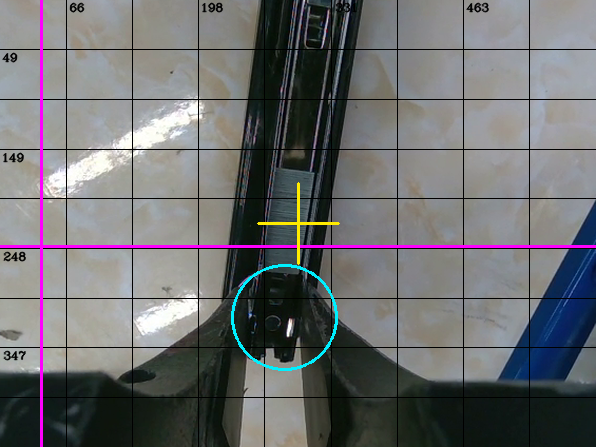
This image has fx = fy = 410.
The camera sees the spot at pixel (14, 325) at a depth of sixteen centimetres.
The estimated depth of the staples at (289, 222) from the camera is fourteen centimetres.
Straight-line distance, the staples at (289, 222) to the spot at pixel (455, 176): seven centimetres.
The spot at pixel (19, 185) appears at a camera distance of fourteen centimetres.
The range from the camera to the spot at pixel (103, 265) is fifteen centimetres.
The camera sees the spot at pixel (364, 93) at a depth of fifteen centimetres.
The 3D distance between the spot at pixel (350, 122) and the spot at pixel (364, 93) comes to one centimetre.
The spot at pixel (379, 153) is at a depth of sixteen centimetres.
